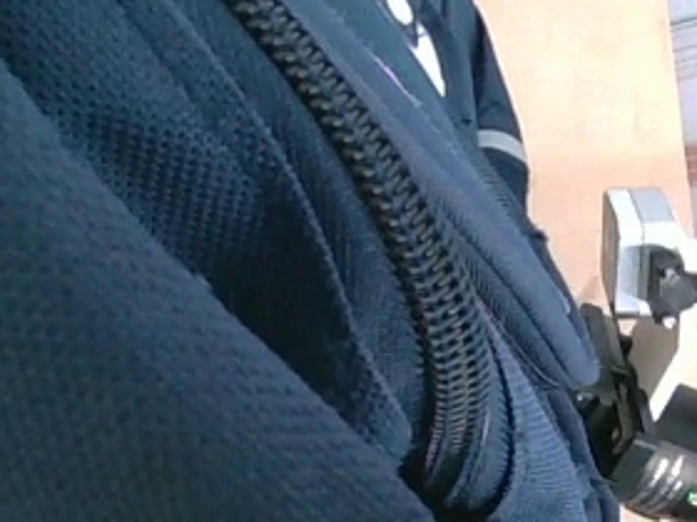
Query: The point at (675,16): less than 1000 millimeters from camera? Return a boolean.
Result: True
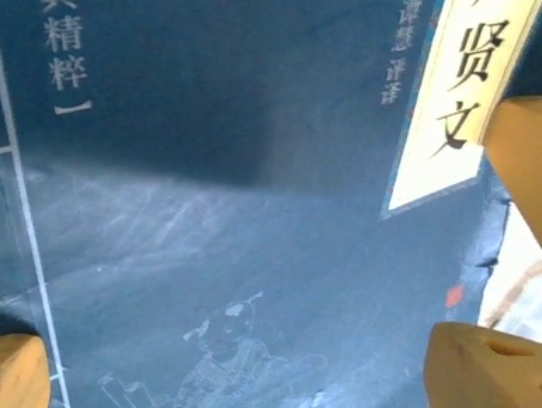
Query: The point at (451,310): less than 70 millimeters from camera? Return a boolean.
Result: False
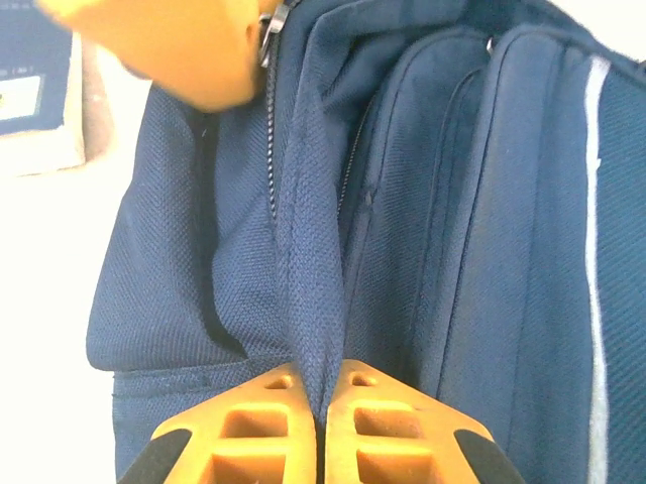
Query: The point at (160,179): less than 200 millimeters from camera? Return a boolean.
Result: True
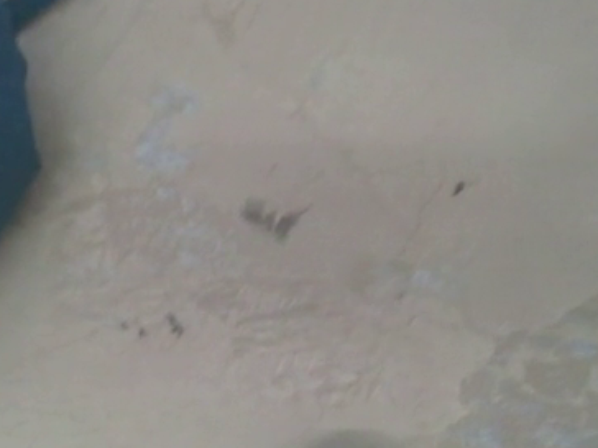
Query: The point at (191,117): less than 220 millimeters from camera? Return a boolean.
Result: False
